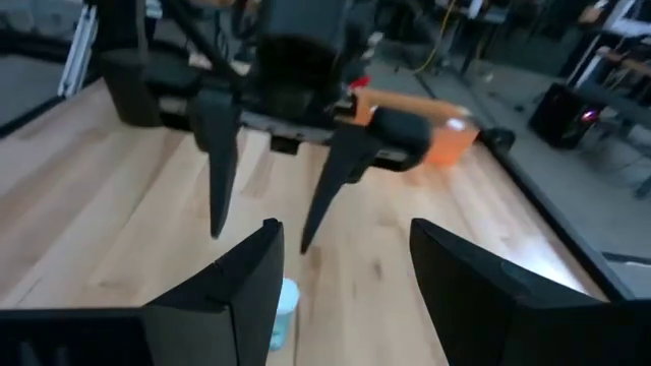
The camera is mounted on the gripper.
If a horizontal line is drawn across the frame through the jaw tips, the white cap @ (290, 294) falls below it.
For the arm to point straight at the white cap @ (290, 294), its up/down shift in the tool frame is 10.1 centimeters down.
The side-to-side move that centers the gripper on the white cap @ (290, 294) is 3.4 centimeters to the left.
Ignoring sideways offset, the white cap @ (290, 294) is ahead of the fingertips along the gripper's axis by 9.4 centimeters.
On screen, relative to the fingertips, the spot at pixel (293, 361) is lower.
